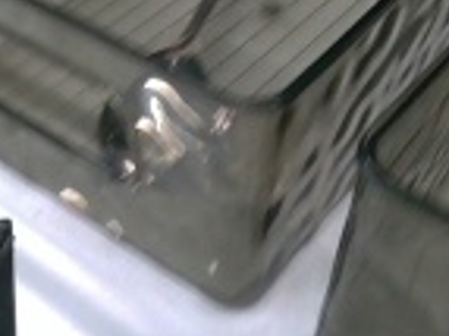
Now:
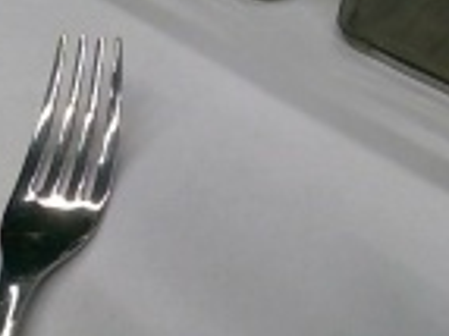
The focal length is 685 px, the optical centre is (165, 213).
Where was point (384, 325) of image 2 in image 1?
out of view
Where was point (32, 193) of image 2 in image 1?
out of view
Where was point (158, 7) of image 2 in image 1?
[109, 317]
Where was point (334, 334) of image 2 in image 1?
out of view
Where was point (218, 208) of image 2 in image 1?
out of view
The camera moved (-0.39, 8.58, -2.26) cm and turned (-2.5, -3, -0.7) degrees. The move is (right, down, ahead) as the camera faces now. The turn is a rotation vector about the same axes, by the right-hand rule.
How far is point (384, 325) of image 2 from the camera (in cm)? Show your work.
Same point in image 1: out of view, so can't triangulate
Estimated depth ≈ 14.5 cm
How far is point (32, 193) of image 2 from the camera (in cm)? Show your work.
Same point in image 1: out of view, so can't triangulate
Estimated depth ≈ 17.2 cm
